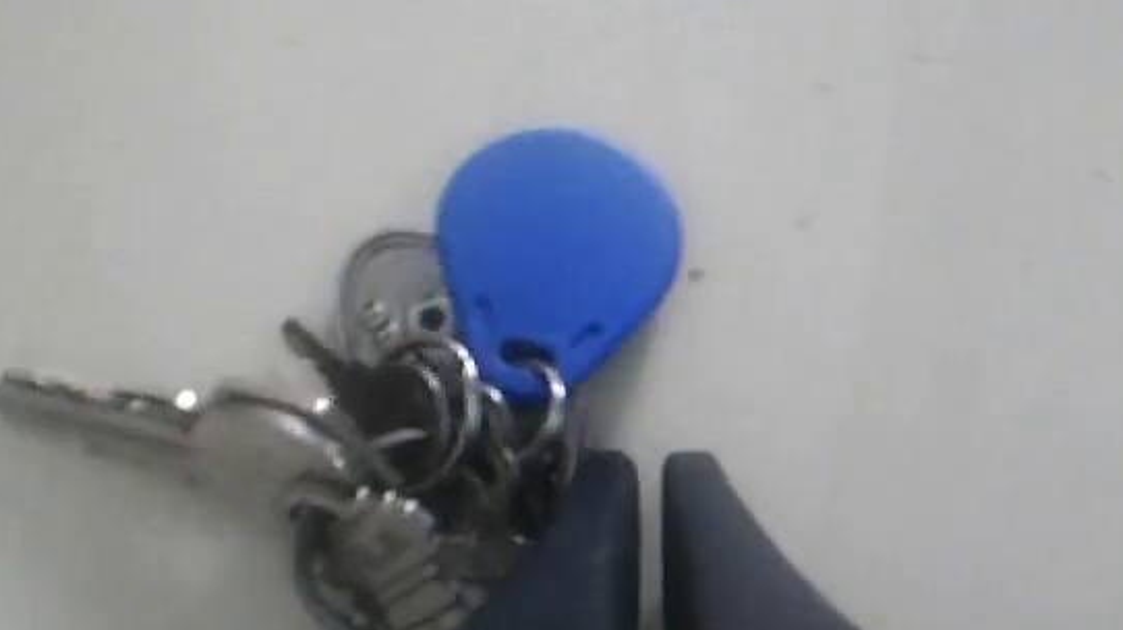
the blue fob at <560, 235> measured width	1.2 inches
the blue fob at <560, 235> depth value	5.0 inches
